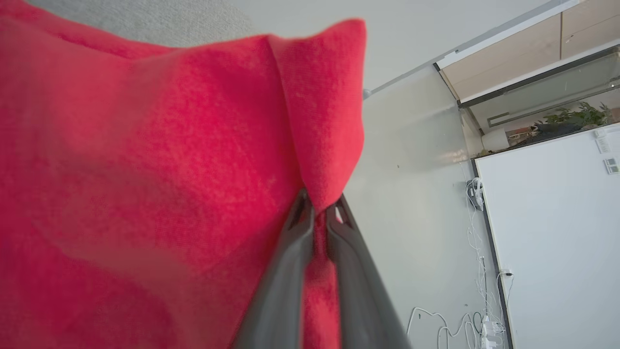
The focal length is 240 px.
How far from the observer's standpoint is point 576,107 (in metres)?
3.174

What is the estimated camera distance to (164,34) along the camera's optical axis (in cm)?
18.7

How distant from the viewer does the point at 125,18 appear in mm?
166

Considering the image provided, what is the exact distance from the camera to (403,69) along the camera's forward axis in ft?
2.291

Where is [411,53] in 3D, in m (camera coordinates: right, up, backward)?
(0.276, 0.325, -0.642)

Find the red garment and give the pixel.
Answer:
(145, 184)

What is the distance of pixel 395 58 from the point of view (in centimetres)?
66.1

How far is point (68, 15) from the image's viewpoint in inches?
5.46

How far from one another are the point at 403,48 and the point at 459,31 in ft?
0.441

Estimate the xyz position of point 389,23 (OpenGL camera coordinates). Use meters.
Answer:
(0.189, 0.354, -0.559)

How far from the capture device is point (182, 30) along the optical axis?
20.1cm

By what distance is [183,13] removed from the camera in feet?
0.680
